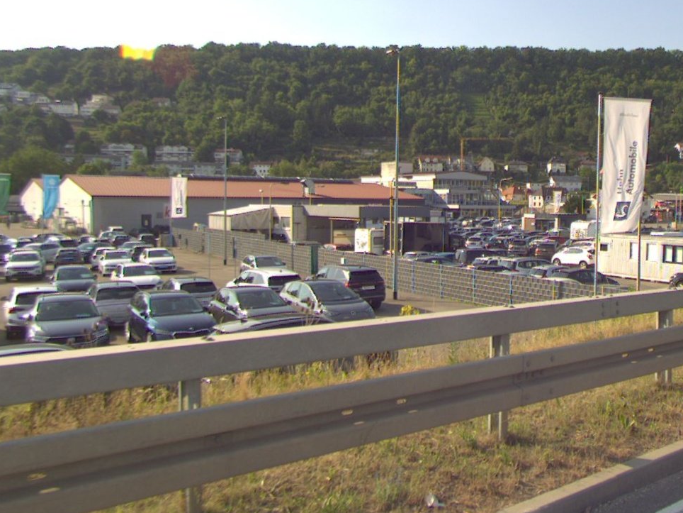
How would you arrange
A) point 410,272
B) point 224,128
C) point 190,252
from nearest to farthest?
point 410,272 → point 224,128 → point 190,252

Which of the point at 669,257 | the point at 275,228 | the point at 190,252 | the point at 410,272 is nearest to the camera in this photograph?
the point at 410,272

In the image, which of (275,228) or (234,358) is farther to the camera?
(275,228)

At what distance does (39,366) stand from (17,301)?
11274 millimetres

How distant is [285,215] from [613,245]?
2791 cm

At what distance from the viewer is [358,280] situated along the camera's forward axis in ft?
85.8

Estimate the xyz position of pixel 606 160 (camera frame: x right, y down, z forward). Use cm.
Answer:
(797, -278, 2025)

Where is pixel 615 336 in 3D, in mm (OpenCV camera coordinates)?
(2934, 833, 7238)

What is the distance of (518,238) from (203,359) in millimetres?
44563

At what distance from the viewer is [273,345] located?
1477 cm

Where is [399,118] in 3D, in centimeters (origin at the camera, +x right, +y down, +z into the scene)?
(248, -555, 2928)

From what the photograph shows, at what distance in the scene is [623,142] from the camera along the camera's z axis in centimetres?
2016

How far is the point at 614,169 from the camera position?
2030 centimetres

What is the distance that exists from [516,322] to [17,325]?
15224mm

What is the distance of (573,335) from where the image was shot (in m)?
7.16

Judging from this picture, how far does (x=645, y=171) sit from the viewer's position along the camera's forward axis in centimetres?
2029

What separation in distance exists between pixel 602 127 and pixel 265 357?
12.2 metres

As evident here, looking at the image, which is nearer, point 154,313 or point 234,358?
point 234,358

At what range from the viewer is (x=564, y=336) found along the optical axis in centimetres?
729

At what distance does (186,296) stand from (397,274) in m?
17.7

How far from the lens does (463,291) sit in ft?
105

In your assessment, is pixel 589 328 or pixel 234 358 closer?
pixel 589 328

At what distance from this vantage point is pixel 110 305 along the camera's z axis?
2361 cm
